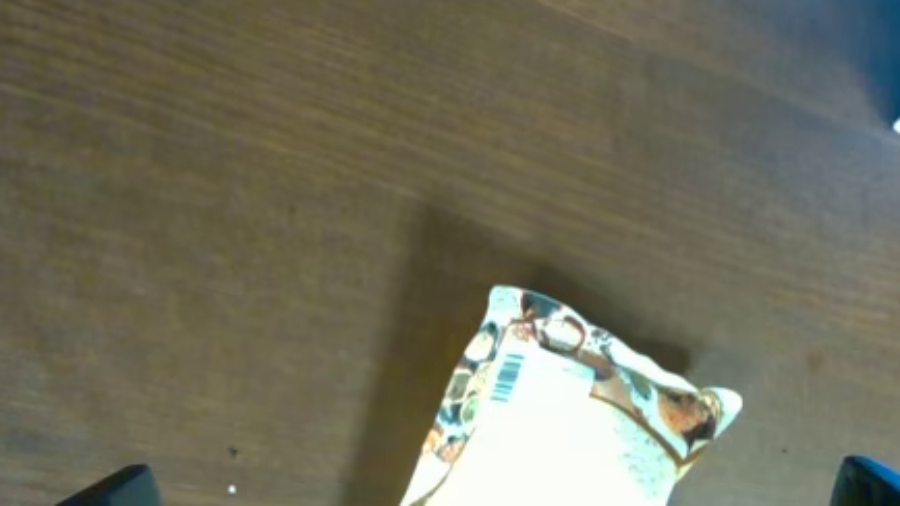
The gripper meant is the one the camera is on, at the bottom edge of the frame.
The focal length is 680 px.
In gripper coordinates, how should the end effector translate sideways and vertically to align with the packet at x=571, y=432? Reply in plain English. To line the gripper up with the packet at x=571, y=432 in its own frame, it should move 1.2 inches to the right and 5.2 inches down.
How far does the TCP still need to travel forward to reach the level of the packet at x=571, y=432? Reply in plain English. Projected onto the approach axis, the distance from the fingertips to the packet at x=571, y=432 comes to 6.7 inches.
